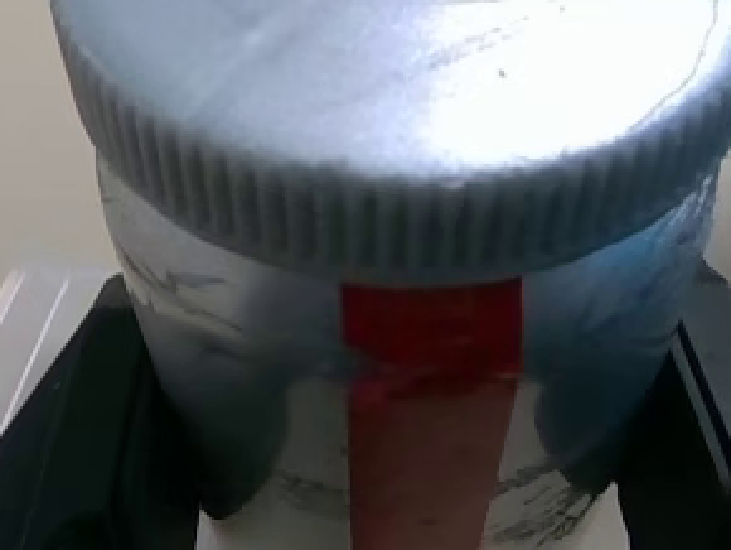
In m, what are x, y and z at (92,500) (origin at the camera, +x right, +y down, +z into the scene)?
(-0.022, 0.018, 0.082)

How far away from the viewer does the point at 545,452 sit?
86 millimetres

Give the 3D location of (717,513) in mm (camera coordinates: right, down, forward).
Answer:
(29, 20, 84)

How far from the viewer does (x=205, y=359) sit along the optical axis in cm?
8.2

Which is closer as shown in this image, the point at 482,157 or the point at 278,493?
the point at 482,157

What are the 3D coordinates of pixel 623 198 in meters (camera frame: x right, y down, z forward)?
(0.016, -0.005, 0.064)

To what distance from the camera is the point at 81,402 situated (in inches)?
3.56

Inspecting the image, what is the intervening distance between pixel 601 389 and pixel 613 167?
1.07 inches

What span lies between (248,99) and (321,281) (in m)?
0.013

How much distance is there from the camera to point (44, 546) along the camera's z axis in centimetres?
7.8

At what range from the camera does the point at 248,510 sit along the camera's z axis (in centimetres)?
9.9

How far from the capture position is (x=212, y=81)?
0.064 meters

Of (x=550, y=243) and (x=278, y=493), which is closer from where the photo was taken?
(x=550, y=243)

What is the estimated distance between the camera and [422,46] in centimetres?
6.6

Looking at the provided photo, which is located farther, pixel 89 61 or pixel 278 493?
pixel 278 493

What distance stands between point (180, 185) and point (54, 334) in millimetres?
264

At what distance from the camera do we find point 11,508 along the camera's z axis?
81 millimetres

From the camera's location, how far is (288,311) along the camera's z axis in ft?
0.234

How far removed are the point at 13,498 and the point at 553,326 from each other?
46mm

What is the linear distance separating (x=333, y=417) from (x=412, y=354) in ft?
0.035
